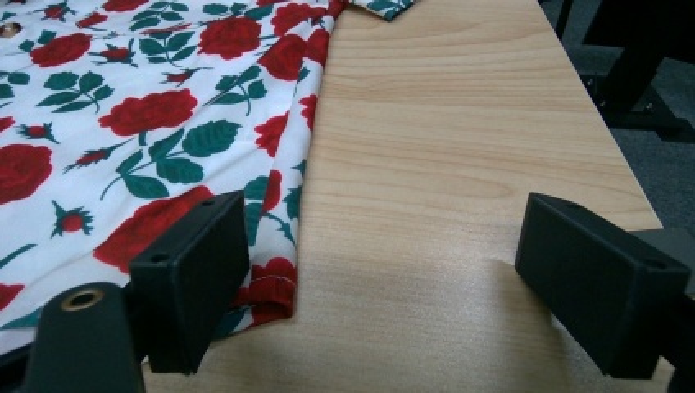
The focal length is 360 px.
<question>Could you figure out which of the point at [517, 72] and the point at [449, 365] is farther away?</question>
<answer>the point at [517, 72]</answer>
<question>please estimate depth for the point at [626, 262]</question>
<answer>around 0.060 m</answer>
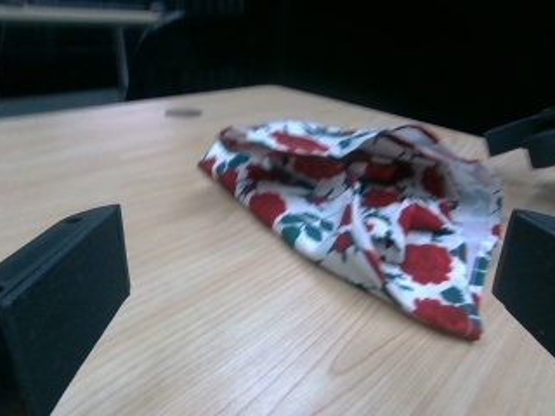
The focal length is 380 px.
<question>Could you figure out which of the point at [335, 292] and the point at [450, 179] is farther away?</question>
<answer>the point at [450, 179]</answer>
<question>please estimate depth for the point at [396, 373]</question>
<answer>around 0.158 m</answer>
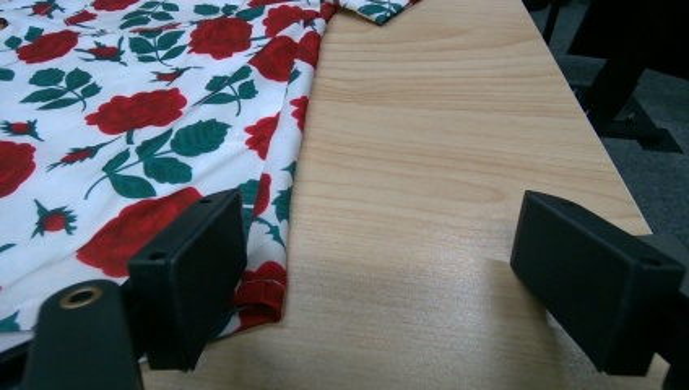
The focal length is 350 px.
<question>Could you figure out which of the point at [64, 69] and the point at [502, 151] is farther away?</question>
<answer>the point at [64, 69]</answer>
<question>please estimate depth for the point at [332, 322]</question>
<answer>around 0.094 m</answer>
